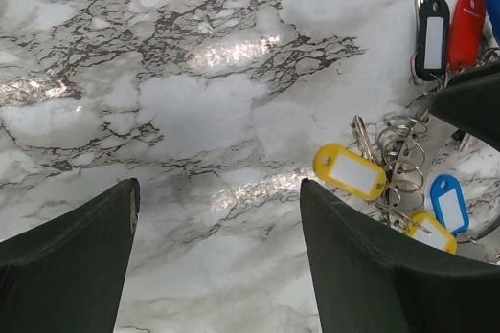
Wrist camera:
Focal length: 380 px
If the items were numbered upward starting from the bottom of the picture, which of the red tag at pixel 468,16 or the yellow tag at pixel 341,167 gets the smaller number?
the yellow tag
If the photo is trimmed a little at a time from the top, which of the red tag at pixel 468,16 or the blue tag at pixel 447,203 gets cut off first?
the red tag
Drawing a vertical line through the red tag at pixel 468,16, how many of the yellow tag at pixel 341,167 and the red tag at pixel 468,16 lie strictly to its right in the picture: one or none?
none
